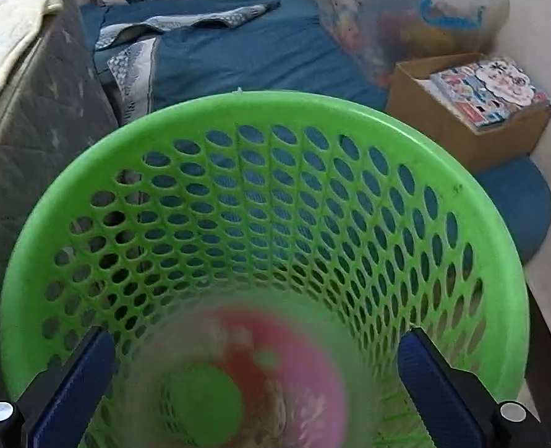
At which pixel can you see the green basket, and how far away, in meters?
(253, 119), 0.255 meters

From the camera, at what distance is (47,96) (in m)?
0.29

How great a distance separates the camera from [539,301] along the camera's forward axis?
0.67 meters

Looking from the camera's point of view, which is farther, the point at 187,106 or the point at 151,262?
the point at 151,262

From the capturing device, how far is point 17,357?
0.14 meters

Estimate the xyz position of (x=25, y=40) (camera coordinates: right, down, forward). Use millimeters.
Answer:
(-231, -174, 270)

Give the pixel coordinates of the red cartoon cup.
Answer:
(247, 416)

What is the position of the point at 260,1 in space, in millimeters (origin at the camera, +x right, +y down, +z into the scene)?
(-38, -686, 1034)

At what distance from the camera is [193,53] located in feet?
2.67

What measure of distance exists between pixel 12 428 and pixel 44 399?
0.01 m

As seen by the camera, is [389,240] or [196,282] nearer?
[389,240]

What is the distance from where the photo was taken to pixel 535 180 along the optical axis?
594 millimetres

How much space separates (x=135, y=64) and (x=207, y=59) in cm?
17.9

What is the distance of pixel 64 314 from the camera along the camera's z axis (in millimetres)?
190

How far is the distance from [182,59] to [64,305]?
0.74 metres

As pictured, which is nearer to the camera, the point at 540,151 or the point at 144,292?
the point at 144,292

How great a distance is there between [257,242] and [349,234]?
0.08 meters

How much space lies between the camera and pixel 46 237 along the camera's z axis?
0.18m

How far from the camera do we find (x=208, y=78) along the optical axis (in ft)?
2.46
